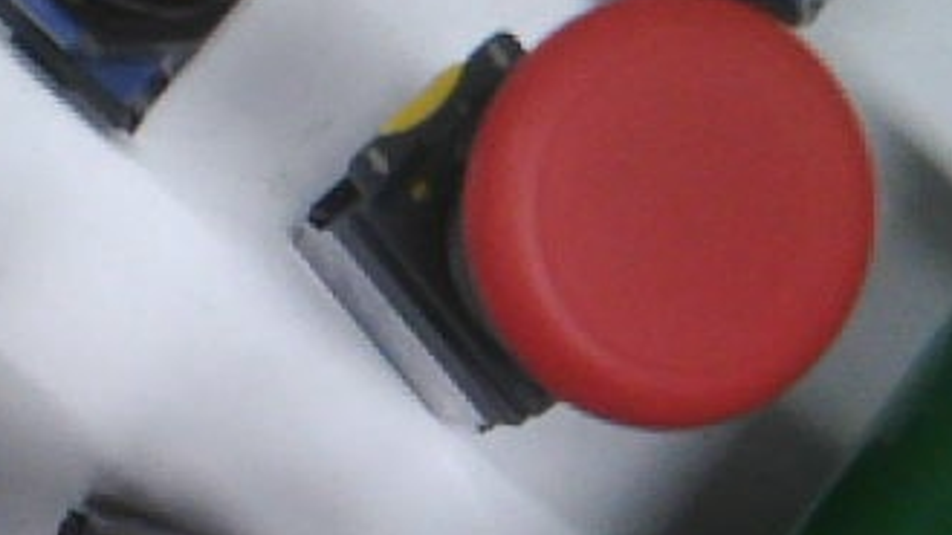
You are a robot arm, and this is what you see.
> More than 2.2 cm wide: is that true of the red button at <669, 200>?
Yes.
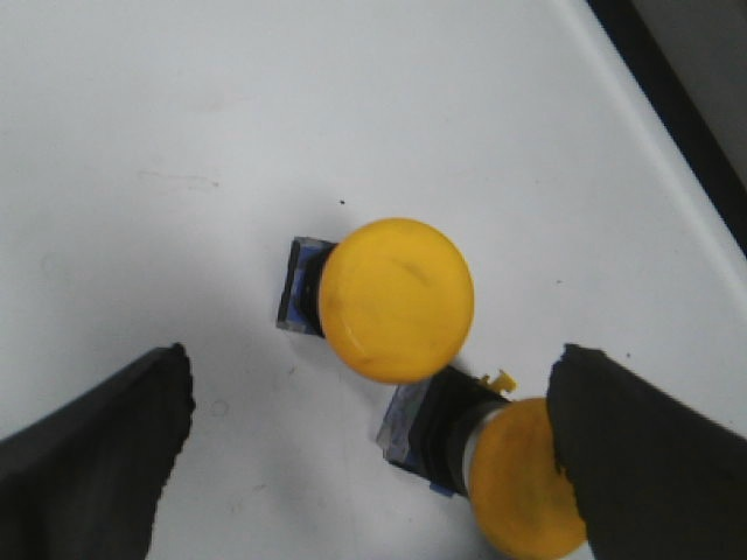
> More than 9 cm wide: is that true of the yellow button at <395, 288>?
No.
